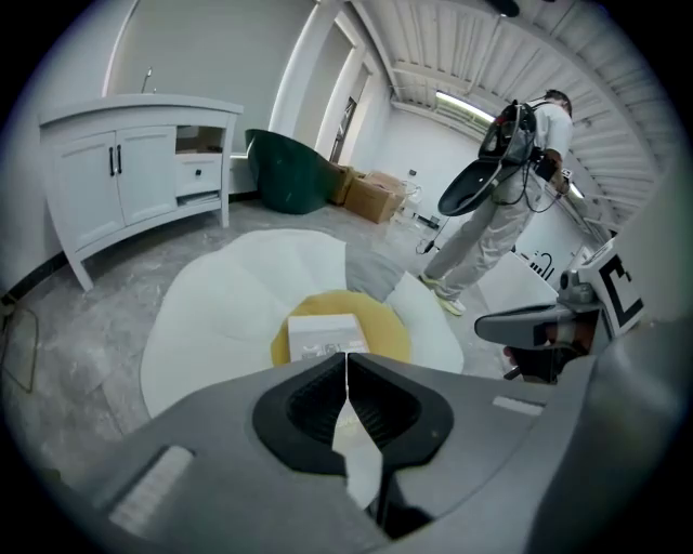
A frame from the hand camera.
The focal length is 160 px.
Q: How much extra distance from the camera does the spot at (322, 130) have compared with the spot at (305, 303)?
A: roughly 148.7 cm
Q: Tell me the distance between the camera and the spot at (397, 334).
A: roughly 42.8 cm
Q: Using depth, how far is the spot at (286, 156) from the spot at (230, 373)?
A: roughly 131.6 cm
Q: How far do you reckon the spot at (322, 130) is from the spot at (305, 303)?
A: roughly 266.6 cm
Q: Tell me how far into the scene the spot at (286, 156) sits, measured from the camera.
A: roughly 100.2 cm
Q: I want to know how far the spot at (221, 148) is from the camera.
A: roughly 67.3 cm
